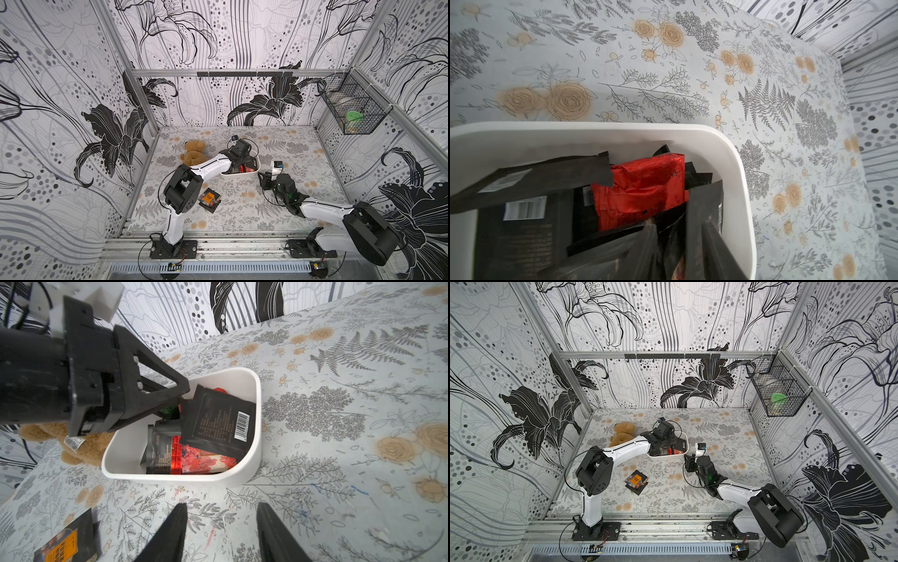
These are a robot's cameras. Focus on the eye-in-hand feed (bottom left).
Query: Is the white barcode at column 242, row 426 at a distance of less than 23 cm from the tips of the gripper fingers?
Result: Yes
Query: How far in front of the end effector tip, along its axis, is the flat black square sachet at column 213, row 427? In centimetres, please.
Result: Approx. 10.7 cm
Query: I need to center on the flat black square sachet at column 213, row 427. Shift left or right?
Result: Left
